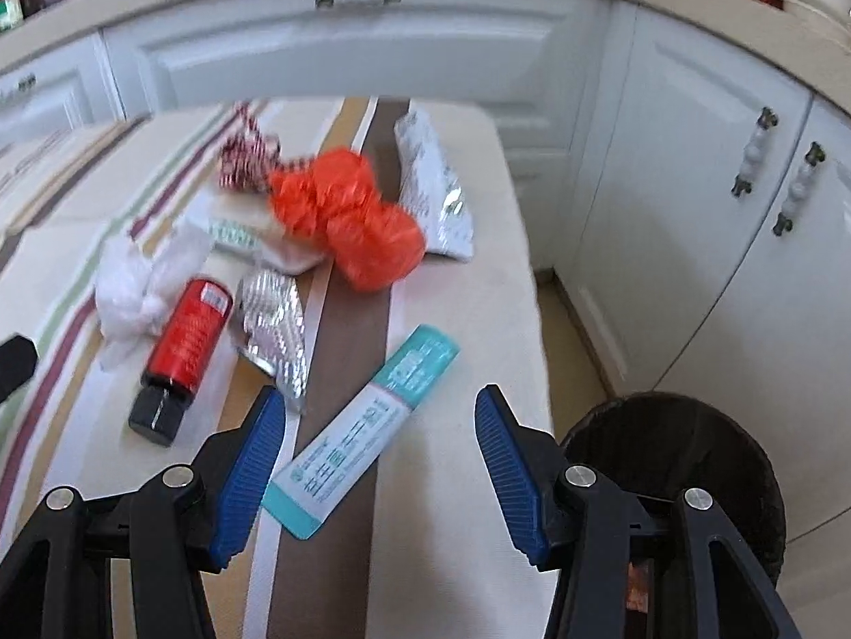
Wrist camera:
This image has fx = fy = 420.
Someone wants to drag the silver foil wrapper to the silver printed packet. Do they drag it right or left in the picture?
right
Judging by the photo, is the orange bag @ (346, 217) more to the left or more to the right than the black cap @ (159, 414)?
right
relative to the black cap @ (159, 414), is the teal sachet left or right in the picture?
right
Starting from the silver foil wrapper, which way in the image do you go to reach the silver printed packet: up or down?
up
Which is it in the photo: is the orange bag @ (346, 217) to the left or to the right of the black bin @ (681, 478)?
left
Is the white crumpled wad positioned on the right or on the left of the silver foil wrapper, as seen in the image?
left
Image-space vertical direction needed to move the teal sachet onto the white crumpled wad: up or down?
up
If you start at the black cap @ (159, 414) and move toward the white crumpled wad in the picture, do you go down or up?
up
